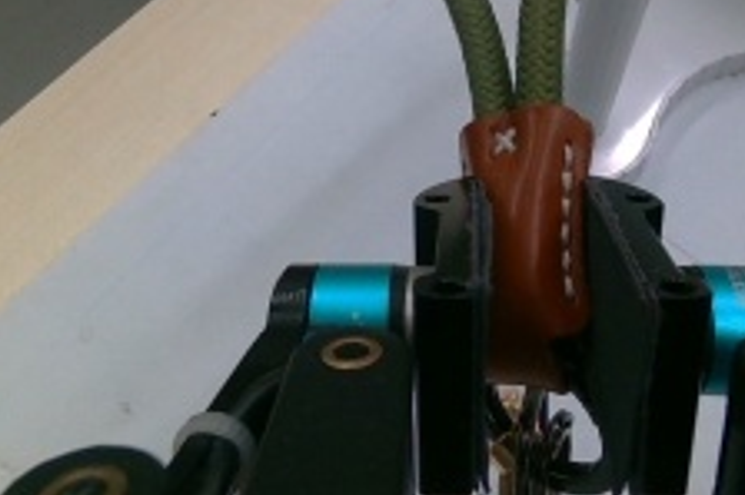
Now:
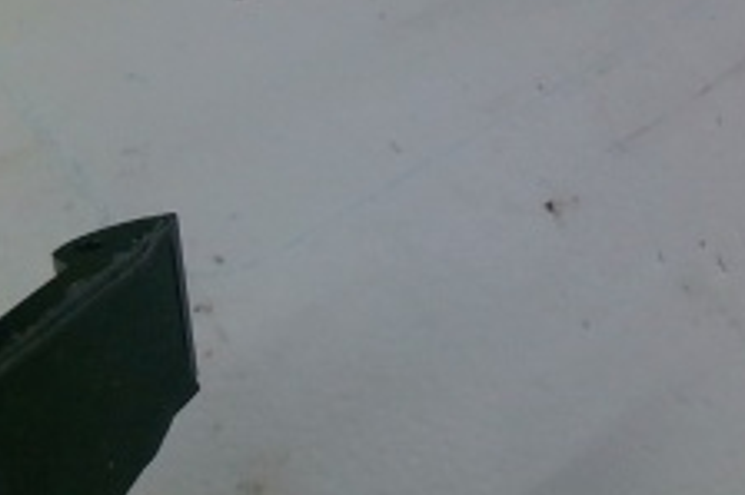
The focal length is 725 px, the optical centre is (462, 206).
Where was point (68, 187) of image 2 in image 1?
out of view
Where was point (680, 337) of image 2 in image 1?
out of view
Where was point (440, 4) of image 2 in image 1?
hidden
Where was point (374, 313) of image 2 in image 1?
out of view
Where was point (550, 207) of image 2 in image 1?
out of view
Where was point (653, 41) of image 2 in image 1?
hidden
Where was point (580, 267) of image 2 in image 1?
out of view
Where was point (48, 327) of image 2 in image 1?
on the gripper
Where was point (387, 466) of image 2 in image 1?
out of view
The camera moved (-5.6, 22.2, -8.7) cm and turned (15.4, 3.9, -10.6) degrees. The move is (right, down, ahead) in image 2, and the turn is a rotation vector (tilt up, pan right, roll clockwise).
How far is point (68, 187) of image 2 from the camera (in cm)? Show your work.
In image 1: out of view, so can't triangulate
Depth ~ 22.6 cm
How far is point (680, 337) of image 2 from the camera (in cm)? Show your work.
In image 1: out of view, so can't triangulate
Depth ~ 22.0 cm
